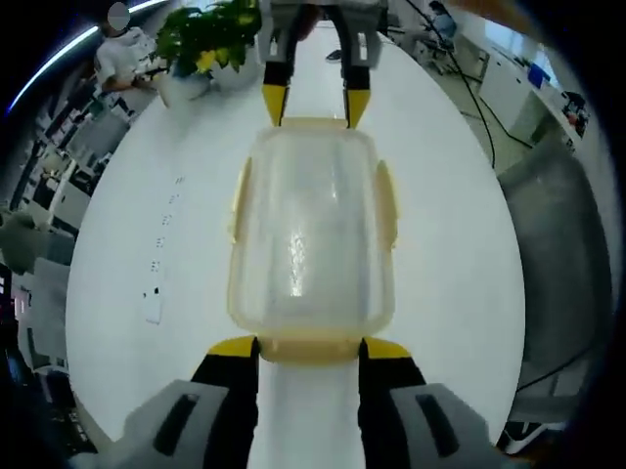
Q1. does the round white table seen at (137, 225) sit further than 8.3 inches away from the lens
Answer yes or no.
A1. Yes.

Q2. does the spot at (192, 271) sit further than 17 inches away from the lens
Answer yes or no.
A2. No.

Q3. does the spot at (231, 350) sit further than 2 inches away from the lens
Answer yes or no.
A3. Yes.

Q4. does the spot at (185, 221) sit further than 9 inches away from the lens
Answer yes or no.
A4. Yes.

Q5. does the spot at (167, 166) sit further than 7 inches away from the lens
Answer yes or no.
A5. Yes.

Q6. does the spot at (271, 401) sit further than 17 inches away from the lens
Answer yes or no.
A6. No.

